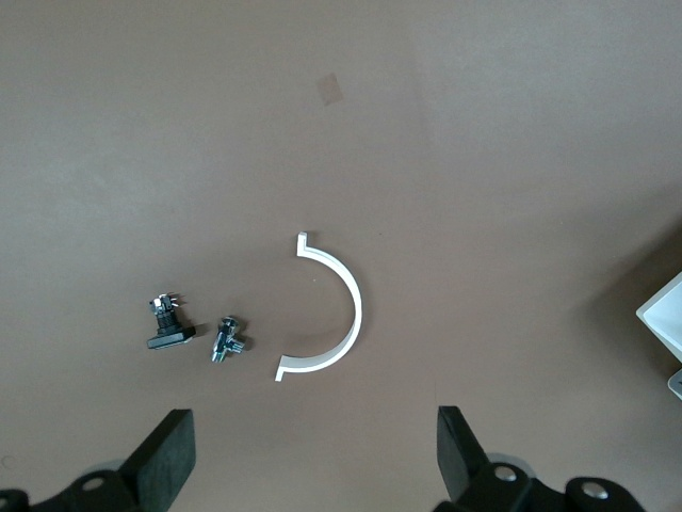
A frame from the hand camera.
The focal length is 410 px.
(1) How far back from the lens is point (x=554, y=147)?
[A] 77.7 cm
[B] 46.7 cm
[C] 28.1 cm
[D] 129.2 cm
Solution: B
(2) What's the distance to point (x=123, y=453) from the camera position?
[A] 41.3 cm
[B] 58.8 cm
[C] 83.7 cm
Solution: B
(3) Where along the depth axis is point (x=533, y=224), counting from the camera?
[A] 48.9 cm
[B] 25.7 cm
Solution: A
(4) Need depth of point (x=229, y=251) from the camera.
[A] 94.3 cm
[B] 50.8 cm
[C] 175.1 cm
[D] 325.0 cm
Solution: B
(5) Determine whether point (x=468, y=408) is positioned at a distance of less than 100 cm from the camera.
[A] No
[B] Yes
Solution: B
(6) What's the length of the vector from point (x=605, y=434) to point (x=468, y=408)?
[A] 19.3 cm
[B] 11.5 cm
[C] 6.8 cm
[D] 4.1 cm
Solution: A
